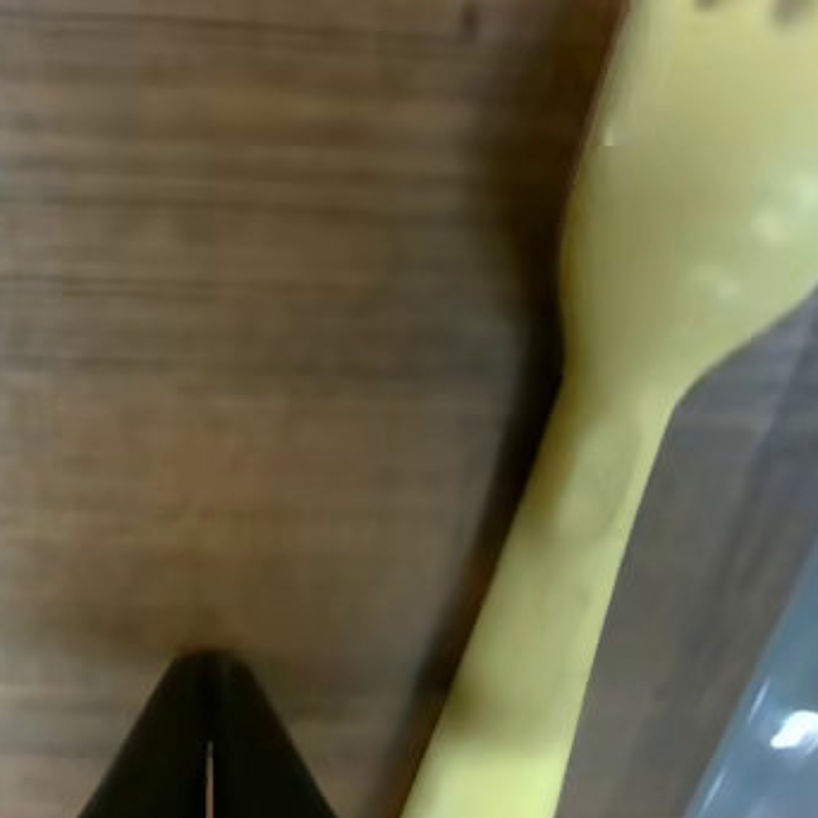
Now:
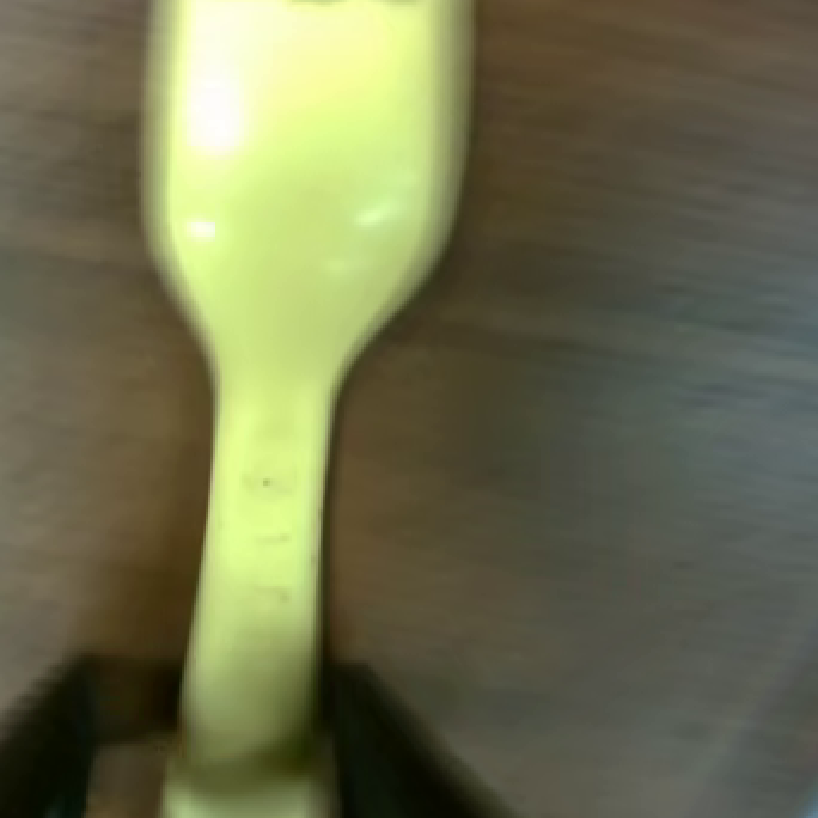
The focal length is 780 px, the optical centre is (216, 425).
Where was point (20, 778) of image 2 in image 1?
on the gripper
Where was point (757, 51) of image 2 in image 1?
out of view
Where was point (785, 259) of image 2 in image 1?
out of view
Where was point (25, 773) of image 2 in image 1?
on the gripper
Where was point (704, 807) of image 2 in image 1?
out of view
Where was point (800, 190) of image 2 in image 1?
out of view
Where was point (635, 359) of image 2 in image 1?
out of view
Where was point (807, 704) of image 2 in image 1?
out of view
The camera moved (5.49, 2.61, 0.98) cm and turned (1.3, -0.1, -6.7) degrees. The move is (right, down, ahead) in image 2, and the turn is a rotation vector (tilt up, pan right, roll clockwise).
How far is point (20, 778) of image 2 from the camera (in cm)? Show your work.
Match in image 1: it moves with the camera, so can't triangulate
Depth ≈ 6.5 cm
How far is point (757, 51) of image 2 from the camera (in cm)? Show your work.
Match in image 1: out of view, so can't triangulate
Depth ≈ 7.6 cm
